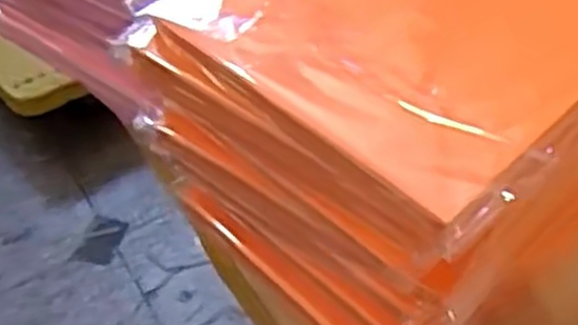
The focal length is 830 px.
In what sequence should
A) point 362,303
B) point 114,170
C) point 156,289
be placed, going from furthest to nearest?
point 114,170 → point 156,289 → point 362,303

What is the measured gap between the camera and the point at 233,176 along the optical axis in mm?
514

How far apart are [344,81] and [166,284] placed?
3.798 ft

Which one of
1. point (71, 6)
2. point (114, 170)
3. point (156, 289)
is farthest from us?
point (114, 170)

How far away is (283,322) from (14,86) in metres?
1.16

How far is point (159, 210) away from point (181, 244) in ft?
0.34

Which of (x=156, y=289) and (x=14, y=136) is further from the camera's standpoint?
(x=14, y=136)

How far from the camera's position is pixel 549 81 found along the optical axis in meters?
0.41

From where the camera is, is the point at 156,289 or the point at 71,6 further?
the point at 156,289

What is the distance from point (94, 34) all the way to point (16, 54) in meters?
1.05

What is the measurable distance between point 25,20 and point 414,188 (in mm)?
384

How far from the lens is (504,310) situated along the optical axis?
574mm

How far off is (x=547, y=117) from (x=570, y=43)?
0.06 m

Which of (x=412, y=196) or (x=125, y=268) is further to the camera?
(x=125, y=268)

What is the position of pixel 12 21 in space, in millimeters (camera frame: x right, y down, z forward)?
(-206, -109, 667)

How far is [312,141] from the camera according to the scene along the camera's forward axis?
1.378 ft

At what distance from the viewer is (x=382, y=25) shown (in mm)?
441

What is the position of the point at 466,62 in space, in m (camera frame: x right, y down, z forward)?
(0.092, -0.051, 0.419)

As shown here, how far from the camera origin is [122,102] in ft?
2.11

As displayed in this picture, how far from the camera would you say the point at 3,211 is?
65.27 inches

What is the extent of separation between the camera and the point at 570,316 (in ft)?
1.97

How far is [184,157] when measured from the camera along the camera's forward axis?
0.54m

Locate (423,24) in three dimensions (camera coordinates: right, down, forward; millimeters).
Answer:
(73, -74, 441)
